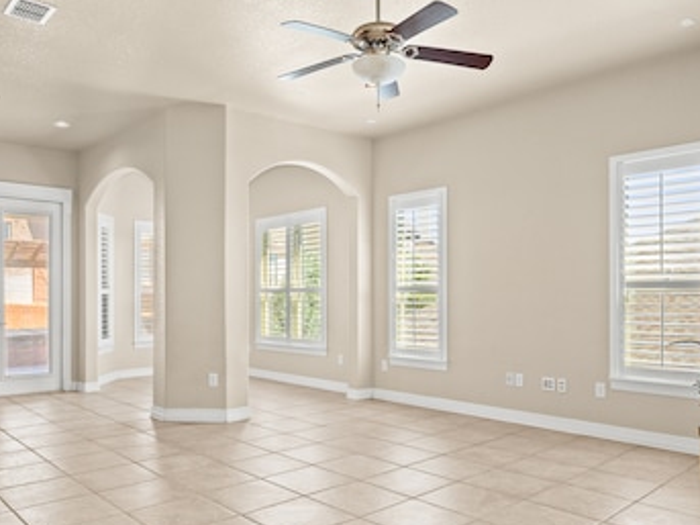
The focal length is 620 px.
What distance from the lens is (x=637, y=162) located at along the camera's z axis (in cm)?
520

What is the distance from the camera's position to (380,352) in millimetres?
7323

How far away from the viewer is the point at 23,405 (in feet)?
22.1

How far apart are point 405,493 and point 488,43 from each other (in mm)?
3241

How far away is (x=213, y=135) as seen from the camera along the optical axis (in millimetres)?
6122

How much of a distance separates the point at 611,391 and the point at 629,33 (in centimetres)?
278

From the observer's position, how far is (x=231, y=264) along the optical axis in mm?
6079

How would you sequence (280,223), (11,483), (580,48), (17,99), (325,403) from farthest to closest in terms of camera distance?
(280,223), (325,403), (17,99), (580,48), (11,483)

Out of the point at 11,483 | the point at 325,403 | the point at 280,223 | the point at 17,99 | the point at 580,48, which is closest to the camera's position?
the point at 11,483

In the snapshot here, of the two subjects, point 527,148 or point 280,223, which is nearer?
point 527,148

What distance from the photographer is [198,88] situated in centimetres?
565

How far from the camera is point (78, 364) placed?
782 cm

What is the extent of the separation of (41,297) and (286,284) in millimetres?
3167

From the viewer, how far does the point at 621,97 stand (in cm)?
532

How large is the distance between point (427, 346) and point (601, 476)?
9.15 feet

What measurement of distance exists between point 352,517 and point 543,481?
1452 mm

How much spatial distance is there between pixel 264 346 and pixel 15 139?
4.17 meters

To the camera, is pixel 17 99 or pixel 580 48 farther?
pixel 17 99

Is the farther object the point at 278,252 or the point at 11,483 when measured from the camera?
the point at 278,252

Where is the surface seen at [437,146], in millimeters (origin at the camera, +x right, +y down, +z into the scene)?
(920, -1224, 6773)

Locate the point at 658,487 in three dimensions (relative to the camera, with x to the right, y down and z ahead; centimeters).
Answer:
(197, 145, 399)

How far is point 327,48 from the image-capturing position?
4.76 m

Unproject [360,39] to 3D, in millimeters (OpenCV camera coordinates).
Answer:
(46, -1170, 3386)
